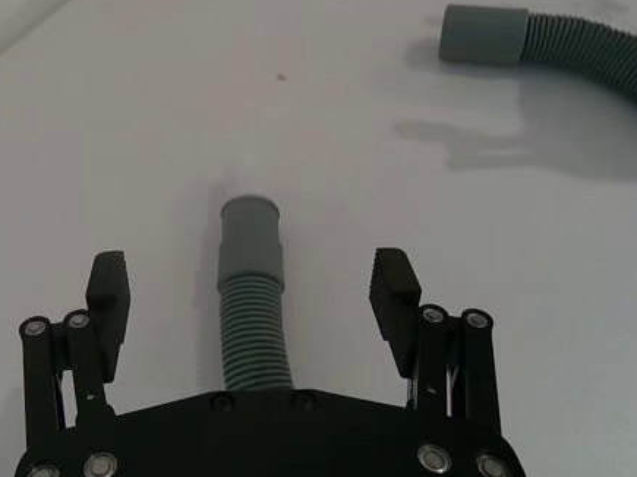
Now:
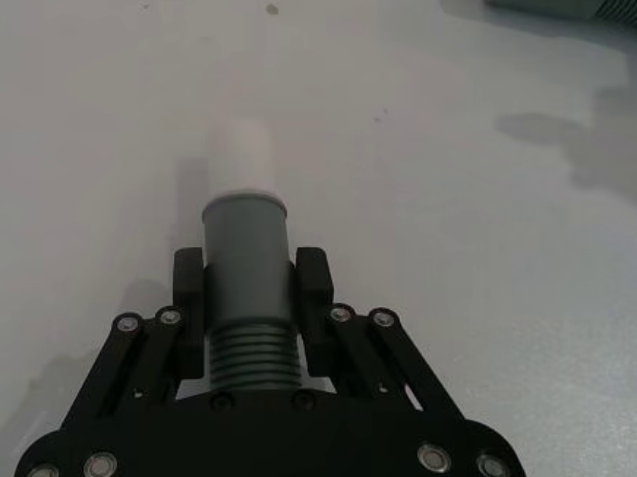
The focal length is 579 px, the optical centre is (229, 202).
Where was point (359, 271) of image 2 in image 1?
[339, 247]
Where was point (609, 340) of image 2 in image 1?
[522, 284]
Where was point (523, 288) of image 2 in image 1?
[458, 253]
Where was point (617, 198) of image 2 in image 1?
[535, 189]
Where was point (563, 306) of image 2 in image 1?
[488, 263]
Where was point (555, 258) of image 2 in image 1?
[484, 231]
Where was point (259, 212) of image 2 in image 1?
[262, 204]
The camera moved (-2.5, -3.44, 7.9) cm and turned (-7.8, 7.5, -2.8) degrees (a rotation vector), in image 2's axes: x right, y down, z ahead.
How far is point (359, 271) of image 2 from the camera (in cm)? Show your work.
Same point in image 1: (339, 247)
Lens distortion: small
Without the rotation = (339, 247) rotated by (7.8, -7.5, 2.8) degrees = (261, 171)
Parallax in y = 171 - 271 = -100 px
Pixels from centre = 171 - 202 = -31 px
Depth = (focal length · move down - pixels from centre · move ahead) / parallax = (579 · (-3.44) - (-31) · 7.9) / (-100) = (-1991.76 - (-244.9)) / (-100) = -1746.86 / (-100) = 17.5 cm
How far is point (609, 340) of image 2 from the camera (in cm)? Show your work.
Same point in image 1: (522, 284)
Lens distortion: small
Without the rotation = (522, 284) rotated by (7.8, -7.5, 2.8) degrees = (427, 214)
Parallax in x = 427 - 609 = -182 px
Pixels from centre = 427 - 229 = 198 px
Depth = (focal length · move right - pixels from centre · move ahead) / parallax = (579 · (-2.5) - 198 · 7.9) / (-182) = (-1447.5 - 1564.2) / (-182) = -3011.7 / (-182) = 16.5 cm
